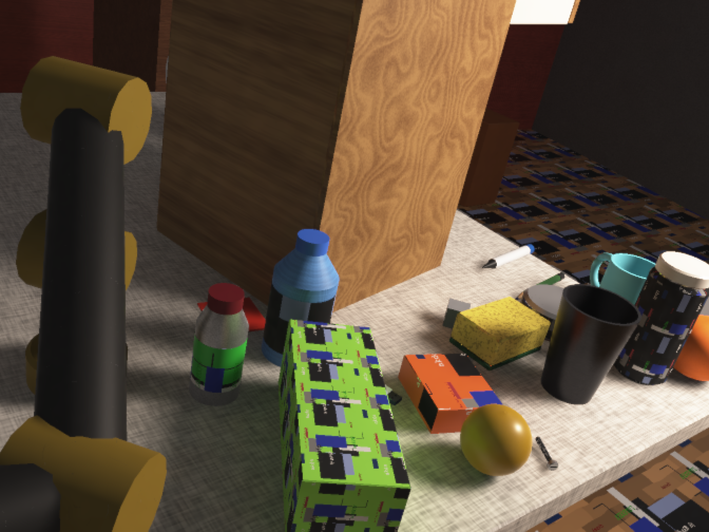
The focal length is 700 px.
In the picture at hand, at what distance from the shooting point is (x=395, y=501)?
0.477 m

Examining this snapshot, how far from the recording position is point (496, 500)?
580 mm

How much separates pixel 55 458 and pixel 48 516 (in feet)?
0.091

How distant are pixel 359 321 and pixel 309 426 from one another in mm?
284

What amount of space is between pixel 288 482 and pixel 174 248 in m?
0.411

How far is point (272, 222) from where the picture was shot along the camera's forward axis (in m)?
0.733

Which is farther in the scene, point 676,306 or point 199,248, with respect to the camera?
point 199,248

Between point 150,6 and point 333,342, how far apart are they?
168.3 centimetres

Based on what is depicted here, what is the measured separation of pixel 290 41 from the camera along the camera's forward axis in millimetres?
656

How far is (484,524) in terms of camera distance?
0.555 meters

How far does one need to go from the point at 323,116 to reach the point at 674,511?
1617 millimetres

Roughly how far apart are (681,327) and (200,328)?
19.33 inches

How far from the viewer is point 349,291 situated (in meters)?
0.794

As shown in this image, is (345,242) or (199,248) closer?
(345,242)

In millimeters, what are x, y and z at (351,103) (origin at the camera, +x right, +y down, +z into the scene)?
(-3, -149, 647)

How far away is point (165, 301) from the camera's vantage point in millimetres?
739

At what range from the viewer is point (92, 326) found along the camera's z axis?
0.388 meters

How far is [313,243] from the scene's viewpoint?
2.079ft

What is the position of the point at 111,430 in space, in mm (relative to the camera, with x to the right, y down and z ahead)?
(-128, 87, 365)

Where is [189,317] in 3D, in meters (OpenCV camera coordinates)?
(-0.172, 0.053, 0.722)
